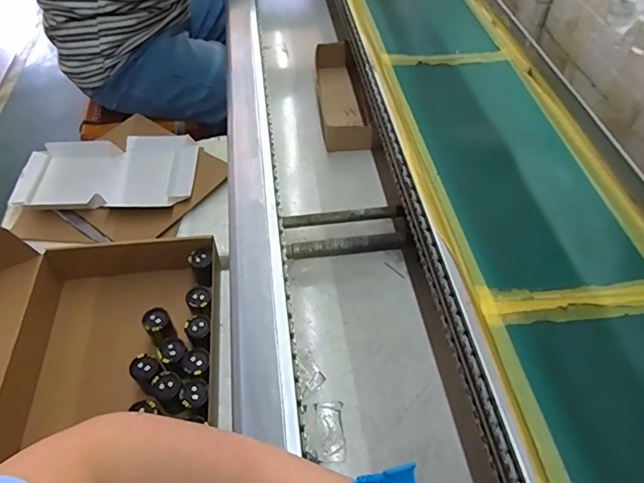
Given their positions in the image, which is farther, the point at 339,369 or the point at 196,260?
the point at 196,260

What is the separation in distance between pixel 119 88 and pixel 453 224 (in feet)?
2.68

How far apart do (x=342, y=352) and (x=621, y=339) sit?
0.804ft

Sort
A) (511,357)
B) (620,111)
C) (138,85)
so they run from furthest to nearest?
(138,85) → (620,111) → (511,357)

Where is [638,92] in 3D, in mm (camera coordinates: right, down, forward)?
(392, -185, 609)

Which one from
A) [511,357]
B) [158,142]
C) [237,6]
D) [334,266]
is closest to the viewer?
[511,357]

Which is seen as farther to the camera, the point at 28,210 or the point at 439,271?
the point at 28,210

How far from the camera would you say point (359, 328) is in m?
0.52

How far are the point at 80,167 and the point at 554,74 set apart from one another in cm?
77.4

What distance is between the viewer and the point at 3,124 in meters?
1.90

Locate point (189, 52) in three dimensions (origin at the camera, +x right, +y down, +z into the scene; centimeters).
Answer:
(-27.4, -39.0, 96.0)

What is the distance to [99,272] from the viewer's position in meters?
0.69

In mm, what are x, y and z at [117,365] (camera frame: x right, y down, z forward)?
(-279, 168, 627)

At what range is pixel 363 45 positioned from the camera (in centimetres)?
68.4

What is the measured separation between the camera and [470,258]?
423mm

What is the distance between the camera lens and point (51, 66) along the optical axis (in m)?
2.17

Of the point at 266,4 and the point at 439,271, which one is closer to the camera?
the point at 439,271

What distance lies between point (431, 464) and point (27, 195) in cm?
75.2

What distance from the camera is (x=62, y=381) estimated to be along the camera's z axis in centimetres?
60.8

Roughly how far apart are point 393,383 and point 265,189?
9.25 inches

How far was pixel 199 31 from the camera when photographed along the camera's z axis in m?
1.15

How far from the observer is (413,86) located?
0.60 meters

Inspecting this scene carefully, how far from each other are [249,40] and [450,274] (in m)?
0.46
